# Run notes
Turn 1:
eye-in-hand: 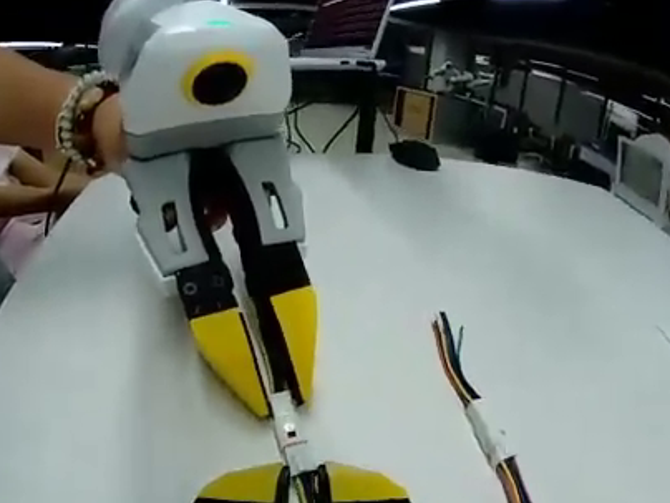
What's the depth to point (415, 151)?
51.5 cm
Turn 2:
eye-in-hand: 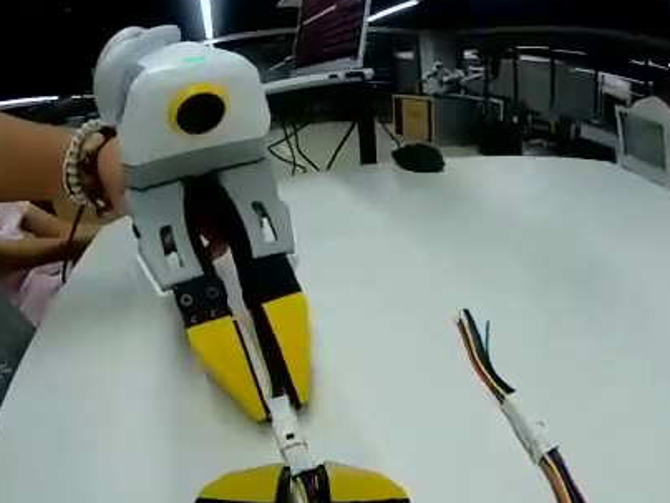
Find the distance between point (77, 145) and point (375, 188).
34.0 cm
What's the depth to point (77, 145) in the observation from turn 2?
18.9 cm
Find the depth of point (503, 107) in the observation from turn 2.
428.0 cm
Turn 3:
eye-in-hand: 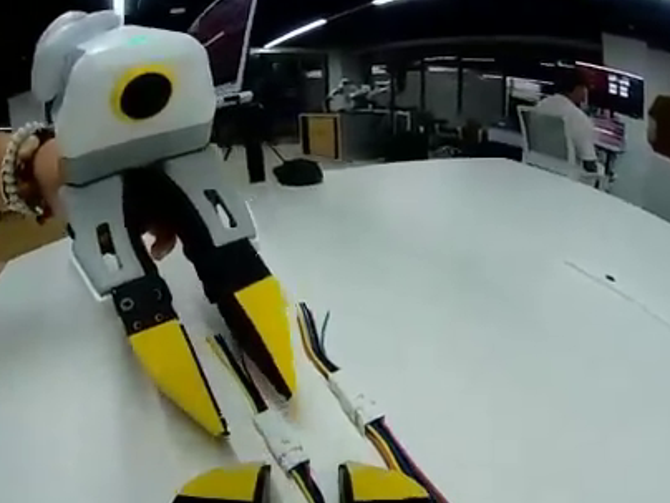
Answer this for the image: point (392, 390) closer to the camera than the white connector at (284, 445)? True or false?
false
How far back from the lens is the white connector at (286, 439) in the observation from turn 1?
12.5 cm
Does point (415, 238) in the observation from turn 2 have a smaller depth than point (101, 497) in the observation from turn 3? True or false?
false
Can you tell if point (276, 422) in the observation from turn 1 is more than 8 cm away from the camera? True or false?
true
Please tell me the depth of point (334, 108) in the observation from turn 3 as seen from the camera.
483.4 cm
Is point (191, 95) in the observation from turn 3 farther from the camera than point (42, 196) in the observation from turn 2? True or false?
false
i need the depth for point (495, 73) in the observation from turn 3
428.8 cm
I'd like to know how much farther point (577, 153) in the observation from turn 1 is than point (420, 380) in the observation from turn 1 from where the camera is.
341.0 cm
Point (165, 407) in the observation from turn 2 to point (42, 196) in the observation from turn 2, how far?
22.1 cm
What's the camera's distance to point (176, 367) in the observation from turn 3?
11.1 cm
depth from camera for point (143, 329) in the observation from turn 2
20.9 cm
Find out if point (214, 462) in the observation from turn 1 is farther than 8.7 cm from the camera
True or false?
true
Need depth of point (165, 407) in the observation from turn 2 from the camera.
14.8 cm
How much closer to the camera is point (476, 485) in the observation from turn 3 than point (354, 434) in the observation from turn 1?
2.8 cm
